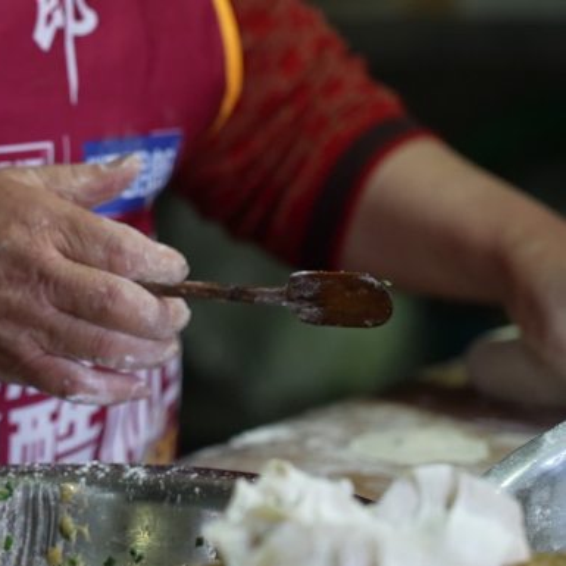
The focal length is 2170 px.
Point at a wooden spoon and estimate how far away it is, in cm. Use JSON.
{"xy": [303, 297], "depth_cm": 105.5}
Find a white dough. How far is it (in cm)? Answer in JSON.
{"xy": [421, 446], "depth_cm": 139.9}
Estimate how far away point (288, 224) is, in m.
1.526
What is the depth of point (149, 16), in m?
1.339
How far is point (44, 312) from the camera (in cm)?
111.2
